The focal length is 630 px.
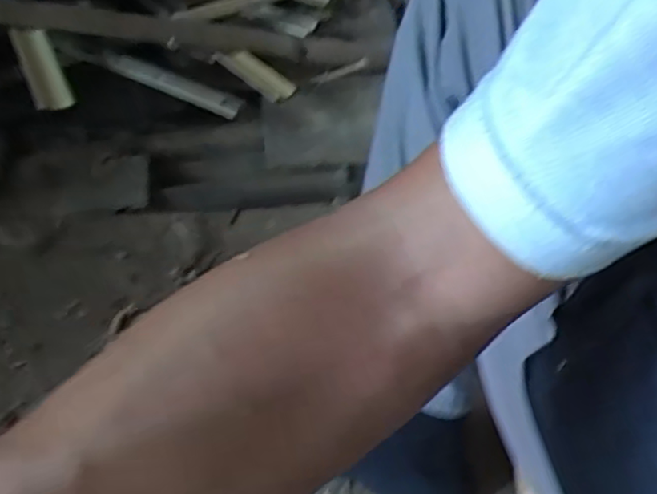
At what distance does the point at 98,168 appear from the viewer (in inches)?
35.67

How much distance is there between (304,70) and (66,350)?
563 mm

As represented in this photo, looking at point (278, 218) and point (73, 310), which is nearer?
point (73, 310)

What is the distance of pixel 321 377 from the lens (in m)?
0.17

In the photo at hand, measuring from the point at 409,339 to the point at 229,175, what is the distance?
2.672 feet

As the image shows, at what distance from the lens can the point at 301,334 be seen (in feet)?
0.55

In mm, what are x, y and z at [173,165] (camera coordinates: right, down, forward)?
(-234, -123, 955)

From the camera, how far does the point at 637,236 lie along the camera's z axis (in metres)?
0.17

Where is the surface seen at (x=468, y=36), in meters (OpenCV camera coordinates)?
(0.092, -0.139, 0.416)

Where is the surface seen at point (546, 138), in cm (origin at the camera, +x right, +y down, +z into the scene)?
(5.4, -2.7, 15.6)

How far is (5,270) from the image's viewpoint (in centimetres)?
73.3

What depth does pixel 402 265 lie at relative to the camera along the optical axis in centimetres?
17.5

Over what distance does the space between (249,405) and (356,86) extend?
0.90 metres

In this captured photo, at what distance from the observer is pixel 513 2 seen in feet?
1.34

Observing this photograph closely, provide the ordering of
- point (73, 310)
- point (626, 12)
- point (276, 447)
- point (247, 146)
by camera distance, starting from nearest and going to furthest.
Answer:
point (626, 12)
point (276, 447)
point (73, 310)
point (247, 146)

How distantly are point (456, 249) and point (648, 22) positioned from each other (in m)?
0.07

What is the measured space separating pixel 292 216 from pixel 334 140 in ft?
0.41

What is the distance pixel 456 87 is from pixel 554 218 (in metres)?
0.29

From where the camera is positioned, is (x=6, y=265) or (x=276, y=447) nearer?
(x=276, y=447)

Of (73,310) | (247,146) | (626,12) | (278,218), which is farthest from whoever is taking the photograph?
(247,146)

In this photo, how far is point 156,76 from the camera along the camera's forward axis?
0.90 meters

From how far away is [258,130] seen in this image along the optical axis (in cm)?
93.1

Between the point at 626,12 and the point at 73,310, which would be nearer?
the point at 626,12
